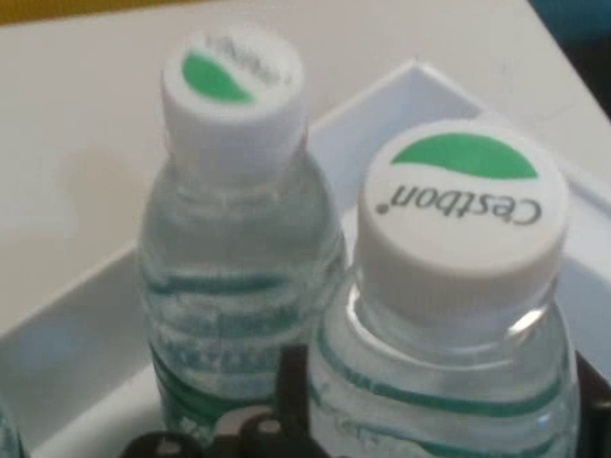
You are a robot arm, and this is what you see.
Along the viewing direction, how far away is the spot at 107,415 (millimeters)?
334 millimeters

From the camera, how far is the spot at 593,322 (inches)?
11.4 inches

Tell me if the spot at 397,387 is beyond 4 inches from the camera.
Yes

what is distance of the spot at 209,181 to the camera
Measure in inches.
7.5 inches

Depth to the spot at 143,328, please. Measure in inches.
12.9 inches

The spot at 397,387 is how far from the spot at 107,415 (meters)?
0.210 meters

